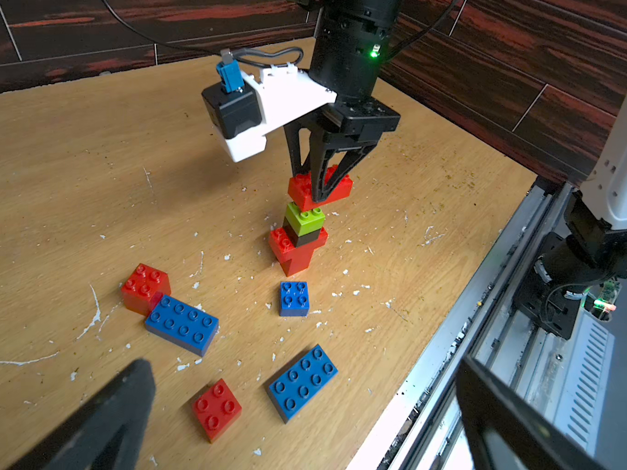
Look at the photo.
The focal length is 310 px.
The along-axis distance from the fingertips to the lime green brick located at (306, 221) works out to 8 in.
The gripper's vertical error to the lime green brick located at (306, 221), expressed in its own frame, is 3 in down.
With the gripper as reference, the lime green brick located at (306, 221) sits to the right.
